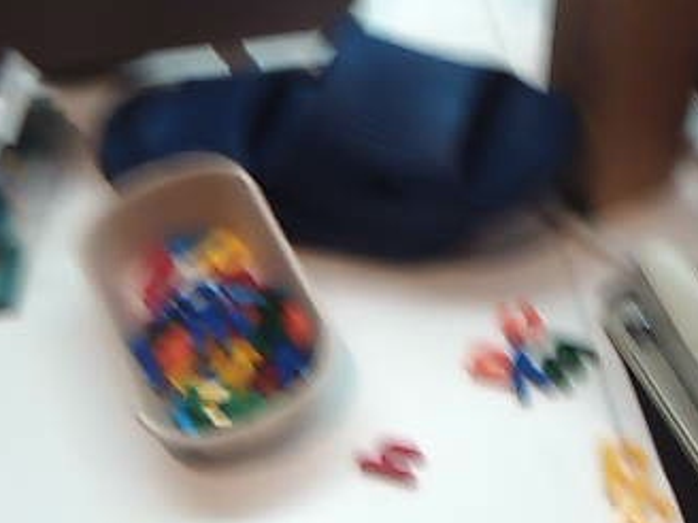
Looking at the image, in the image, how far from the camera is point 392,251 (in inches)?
23.20

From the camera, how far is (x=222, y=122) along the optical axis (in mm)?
603

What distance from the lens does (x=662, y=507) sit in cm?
47.9

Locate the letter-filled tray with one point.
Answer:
[213,322]

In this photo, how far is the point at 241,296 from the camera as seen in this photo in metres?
0.56

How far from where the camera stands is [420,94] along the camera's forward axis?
1.806 feet

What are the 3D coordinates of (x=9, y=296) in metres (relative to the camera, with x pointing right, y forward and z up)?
(-0.216, 0.607, -0.022)

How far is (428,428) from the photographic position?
1.712ft

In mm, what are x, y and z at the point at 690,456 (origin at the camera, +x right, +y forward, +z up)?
(171, 493, -98)

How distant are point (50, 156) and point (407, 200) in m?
0.29

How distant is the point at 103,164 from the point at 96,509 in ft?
0.82

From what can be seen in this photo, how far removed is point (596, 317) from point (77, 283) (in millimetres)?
321

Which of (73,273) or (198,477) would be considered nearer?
(198,477)

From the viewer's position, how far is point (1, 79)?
0.62 metres

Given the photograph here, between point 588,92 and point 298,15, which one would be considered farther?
point 298,15

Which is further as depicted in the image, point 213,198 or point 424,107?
point 213,198

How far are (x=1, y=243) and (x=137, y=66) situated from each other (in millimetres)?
212

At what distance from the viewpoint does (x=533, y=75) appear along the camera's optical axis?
2.340ft
